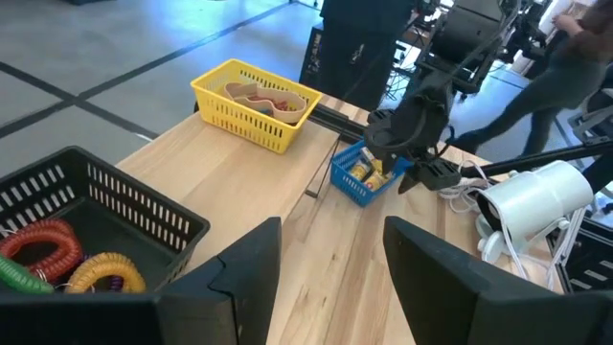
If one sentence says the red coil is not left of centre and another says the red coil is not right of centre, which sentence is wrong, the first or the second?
The first
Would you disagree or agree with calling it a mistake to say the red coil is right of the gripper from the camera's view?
Agree
